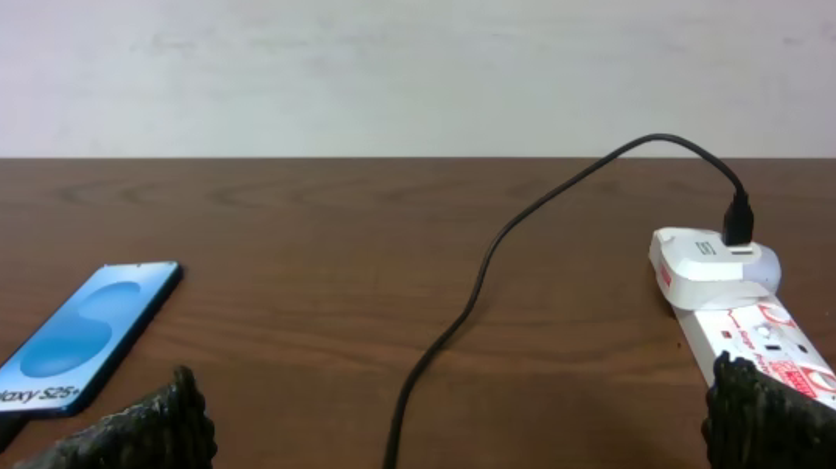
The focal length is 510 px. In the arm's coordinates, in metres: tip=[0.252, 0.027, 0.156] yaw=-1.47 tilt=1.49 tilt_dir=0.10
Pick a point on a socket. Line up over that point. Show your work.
Socket: pixel (771, 350)
Going straight down, the gripper lands: below the picture
Offset right in the picture ~ 0.178 m
Offset up in the picture ~ 0.154 m
Picture right, in the arm's axes = (cos(yaw), sin(yaw)) = (cos(-1.47), sin(-1.47)) = (0.101, -0.995)
Picture up, in the arm's axes = (-sin(yaw), cos(yaw)) = (0.995, 0.101)
Move = offset right * picture right + offset up * picture up = 0.178 * (0.101, -0.995) + 0.154 * (0.995, 0.101) = (0.171, -0.162) m
Target = tip + move = (0.252, 0.027) + (0.171, -0.162) = (0.423, -0.135) m
Length of the move = sqrt(0.171**2 + (-0.162)**2) = 0.236 m
Already lined up (within 0.02 m)? 0.236 >= 0.02, so no
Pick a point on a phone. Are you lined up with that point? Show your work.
Phone: pixel (72, 340)
Going straight down, the gripper lands: below the picture
Offset right in the picture ~ -0.273 m
Offset up in the picture ~ 0.202 m
Picture right, in the arm's axes = (cos(yaw), sin(yaw)) = (cos(-1.47), sin(-1.47)) = (0.101, -0.995)
Picture up, in the arm's axes = (-sin(yaw), cos(yaw)) = (0.995, 0.101)
Move = offset right * picture right + offset up * picture up = -0.273 * (0.101, -0.995) + 0.202 * (0.995, 0.101) = (0.173, 0.292) m
Target = tip + move = (0.252, 0.027) + (0.173, 0.292) = (0.425, 0.319) m
Length of the move = sqrt(0.173**2 + 0.292**2) = 0.339 m
Lined up (within 0.02 m)? 0.339 >= 0.02, so no
